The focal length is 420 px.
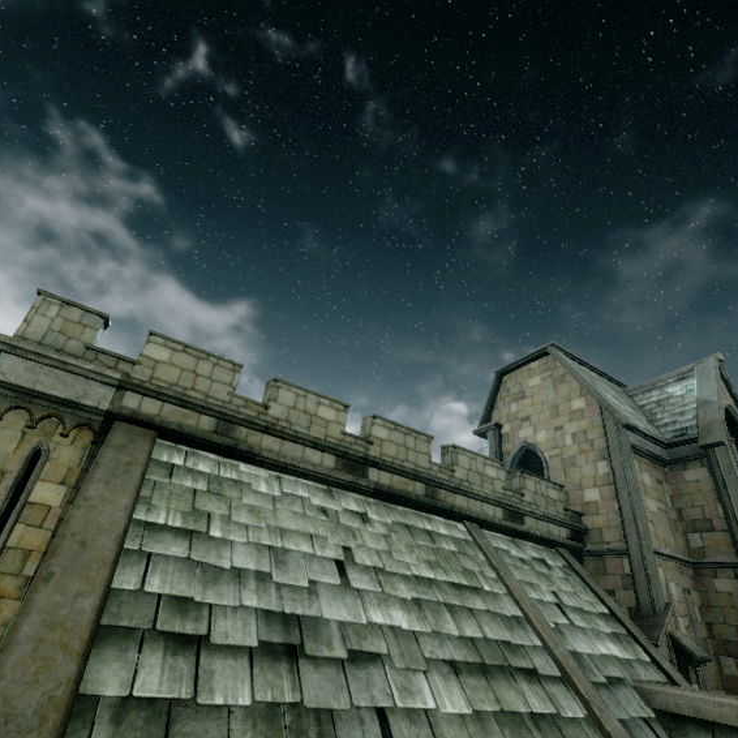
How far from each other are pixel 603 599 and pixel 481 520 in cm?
404

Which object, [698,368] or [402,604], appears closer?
[402,604]

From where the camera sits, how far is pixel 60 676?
4.05m

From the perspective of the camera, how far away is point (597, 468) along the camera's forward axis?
50.2 ft

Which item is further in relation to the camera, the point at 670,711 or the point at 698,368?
the point at 698,368

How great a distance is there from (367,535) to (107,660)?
219 inches

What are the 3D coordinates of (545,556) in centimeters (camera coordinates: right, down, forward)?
(547, 589, 1302)

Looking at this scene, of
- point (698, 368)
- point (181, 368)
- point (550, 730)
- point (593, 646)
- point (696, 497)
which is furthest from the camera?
point (698, 368)

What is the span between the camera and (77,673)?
4.15 m

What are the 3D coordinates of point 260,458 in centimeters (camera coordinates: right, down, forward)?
(-253, 210, 944)

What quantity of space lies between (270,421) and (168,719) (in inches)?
236

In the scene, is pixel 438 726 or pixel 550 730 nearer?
pixel 438 726

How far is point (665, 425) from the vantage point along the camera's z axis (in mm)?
16939

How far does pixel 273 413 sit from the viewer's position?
10009 mm

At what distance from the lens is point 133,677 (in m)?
4.49

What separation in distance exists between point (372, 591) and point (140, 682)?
423cm

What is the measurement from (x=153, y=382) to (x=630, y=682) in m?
12.5

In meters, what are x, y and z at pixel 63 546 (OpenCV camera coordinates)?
(-4.08, 2.39, 5.29)

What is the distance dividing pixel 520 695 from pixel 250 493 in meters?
6.17

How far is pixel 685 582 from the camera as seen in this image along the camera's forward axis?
13650 mm

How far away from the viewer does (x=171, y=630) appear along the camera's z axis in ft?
17.0

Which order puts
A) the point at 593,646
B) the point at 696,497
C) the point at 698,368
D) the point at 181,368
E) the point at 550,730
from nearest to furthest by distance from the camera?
the point at 550,730, the point at 181,368, the point at 593,646, the point at 696,497, the point at 698,368

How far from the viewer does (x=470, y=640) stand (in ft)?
25.8
